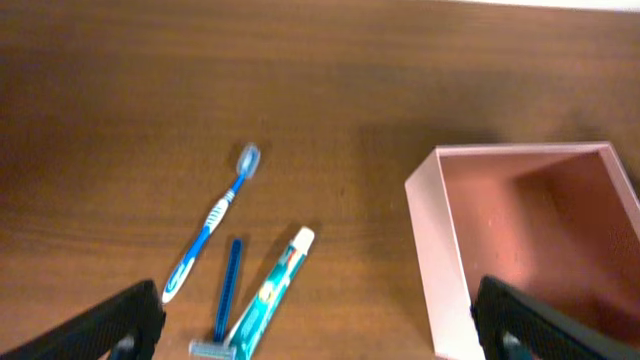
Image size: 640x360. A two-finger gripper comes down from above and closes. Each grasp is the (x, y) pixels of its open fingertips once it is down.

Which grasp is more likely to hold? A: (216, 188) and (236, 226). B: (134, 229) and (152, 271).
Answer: A

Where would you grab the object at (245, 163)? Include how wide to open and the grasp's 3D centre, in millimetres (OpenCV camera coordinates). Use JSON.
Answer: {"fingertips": [[203, 213], [229, 226]], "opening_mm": 34, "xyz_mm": [-116, 44, 360]}

